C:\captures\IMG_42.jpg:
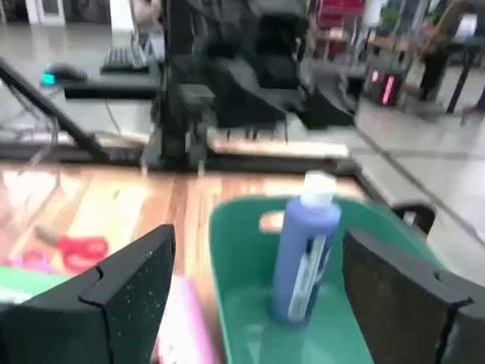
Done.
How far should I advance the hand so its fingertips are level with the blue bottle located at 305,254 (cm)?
Around 15.9 centimeters.
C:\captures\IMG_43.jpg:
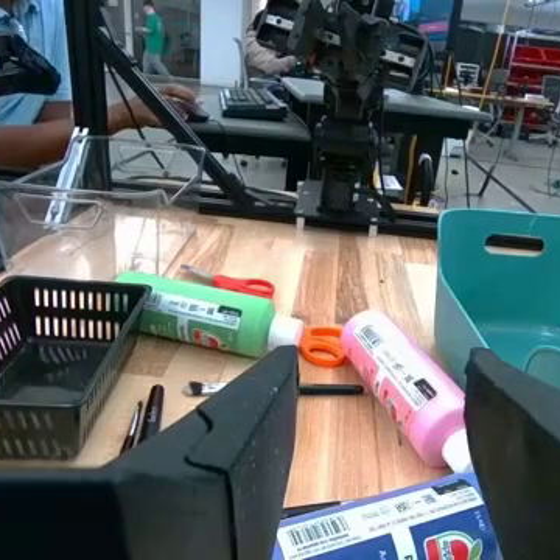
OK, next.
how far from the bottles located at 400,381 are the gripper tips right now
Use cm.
Around 24.3 centimeters.
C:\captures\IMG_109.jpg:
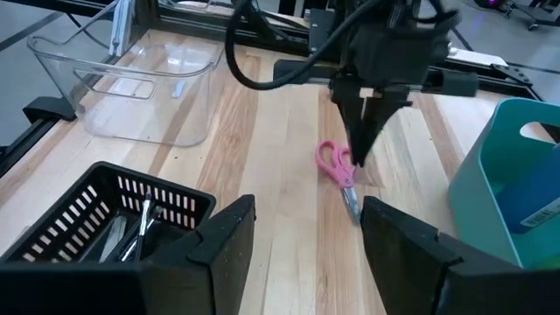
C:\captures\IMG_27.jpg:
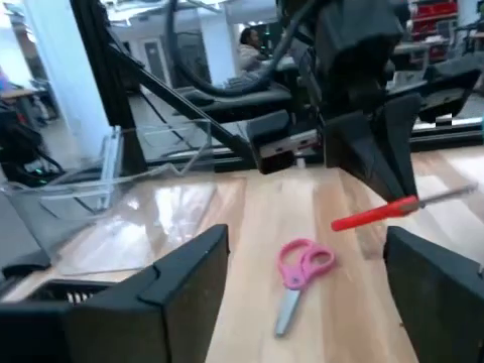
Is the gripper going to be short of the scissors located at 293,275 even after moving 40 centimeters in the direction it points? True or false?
False.
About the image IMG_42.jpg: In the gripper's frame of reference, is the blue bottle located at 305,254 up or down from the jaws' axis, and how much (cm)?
Down by 10.9 centimeters.
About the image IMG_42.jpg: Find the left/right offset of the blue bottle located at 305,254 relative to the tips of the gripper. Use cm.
Right by 6.3 centimeters.
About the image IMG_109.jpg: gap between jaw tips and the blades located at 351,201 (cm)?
Around 22.8 centimeters.
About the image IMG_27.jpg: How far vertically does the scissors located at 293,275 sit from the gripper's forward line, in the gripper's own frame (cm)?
Down by 12.8 centimeters.
